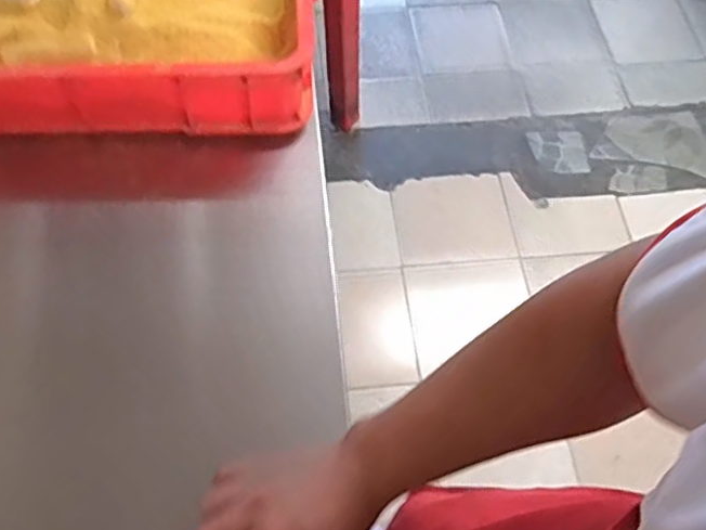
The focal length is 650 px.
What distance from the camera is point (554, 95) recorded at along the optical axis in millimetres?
2034

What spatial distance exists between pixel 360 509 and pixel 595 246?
55.19 inches

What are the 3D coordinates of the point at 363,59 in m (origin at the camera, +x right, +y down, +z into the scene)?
(0.030, -0.642, 2.069)

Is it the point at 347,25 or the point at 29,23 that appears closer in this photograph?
the point at 29,23

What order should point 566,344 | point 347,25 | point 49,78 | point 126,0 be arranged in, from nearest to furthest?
point 566,344 → point 49,78 → point 126,0 → point 347,25

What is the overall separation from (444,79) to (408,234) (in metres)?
0.593

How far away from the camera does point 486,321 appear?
5.278 ft

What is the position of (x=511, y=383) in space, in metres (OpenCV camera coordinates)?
(0.100, 0.076, 0.418)

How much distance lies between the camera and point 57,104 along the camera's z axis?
675mm

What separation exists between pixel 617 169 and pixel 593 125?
7.12 inches

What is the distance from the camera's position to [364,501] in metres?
0.450

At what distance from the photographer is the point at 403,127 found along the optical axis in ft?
6.298

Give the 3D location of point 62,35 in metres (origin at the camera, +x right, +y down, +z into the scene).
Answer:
(-0.316, -0.248, 0.704)

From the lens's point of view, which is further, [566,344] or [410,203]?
[410,203]

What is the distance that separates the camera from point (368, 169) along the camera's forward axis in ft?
5.789

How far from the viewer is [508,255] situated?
5.538 ft

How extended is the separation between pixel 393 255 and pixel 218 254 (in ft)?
3.343

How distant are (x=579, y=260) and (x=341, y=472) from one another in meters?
1.378

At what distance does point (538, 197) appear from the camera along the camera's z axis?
176.6 cm

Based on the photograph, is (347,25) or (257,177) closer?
(257,177)

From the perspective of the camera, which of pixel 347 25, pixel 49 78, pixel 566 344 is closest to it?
pixel 566 344

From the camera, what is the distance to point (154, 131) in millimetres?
723

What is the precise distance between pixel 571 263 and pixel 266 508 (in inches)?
54.55
